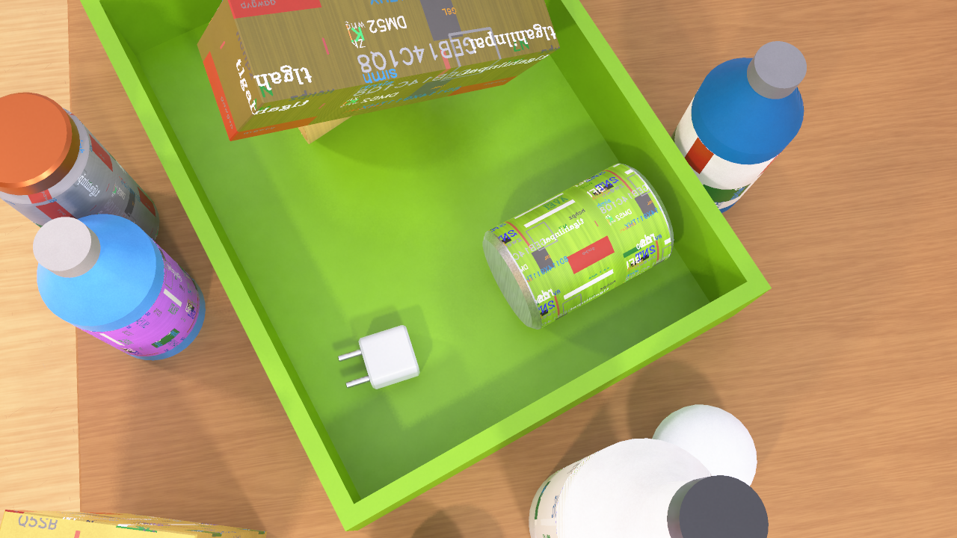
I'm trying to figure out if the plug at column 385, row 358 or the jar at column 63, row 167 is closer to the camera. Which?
the jar
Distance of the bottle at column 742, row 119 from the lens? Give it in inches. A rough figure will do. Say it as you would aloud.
twenty-one inches
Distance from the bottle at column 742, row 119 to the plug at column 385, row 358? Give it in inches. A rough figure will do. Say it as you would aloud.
eleven inches
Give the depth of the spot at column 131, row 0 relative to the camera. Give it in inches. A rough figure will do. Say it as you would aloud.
twenty-four inches
